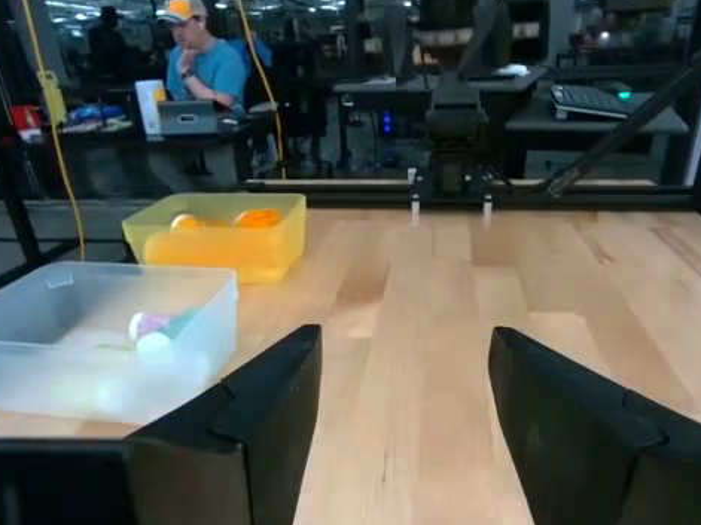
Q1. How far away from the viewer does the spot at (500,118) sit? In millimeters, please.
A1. 1130 mm

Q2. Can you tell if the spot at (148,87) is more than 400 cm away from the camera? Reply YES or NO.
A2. NO

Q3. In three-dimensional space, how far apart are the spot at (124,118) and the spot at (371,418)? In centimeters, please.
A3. 244.3 cm

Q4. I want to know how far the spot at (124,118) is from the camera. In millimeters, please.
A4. 2357 mm

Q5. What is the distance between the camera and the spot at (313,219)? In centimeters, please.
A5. 73.6 cm

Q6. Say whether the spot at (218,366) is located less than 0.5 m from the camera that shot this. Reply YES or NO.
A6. YES

